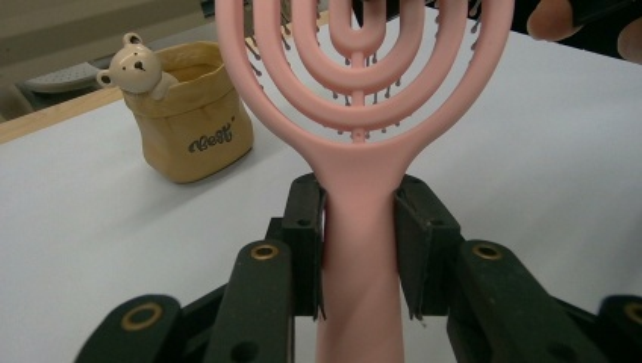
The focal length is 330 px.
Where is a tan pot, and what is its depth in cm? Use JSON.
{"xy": [194, 124], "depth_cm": 22.0}
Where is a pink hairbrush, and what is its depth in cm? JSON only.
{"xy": [359, 167], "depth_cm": 7.9}
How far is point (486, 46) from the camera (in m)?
0.071
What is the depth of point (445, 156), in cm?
25.3
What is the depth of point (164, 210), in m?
0.233
